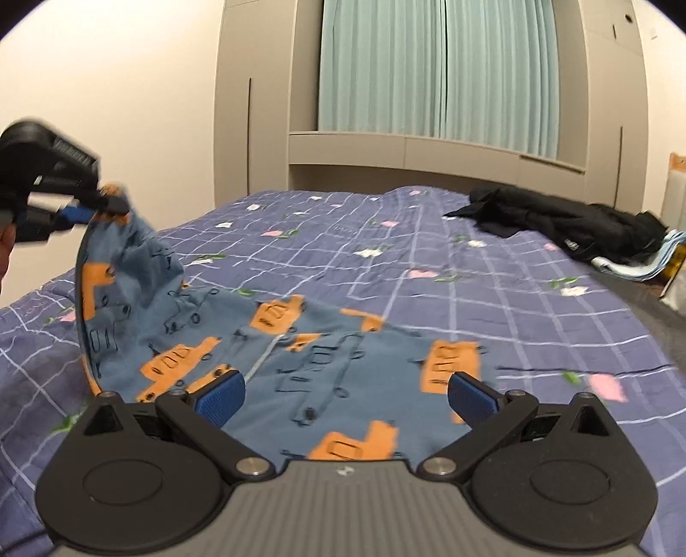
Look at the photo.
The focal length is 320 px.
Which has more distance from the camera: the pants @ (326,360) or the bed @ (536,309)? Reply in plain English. The bed.
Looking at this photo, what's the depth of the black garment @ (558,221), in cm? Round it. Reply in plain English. The camera is 77 cm from the black garment @ (558,221).
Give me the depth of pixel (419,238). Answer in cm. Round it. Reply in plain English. I'd say 60 cm.
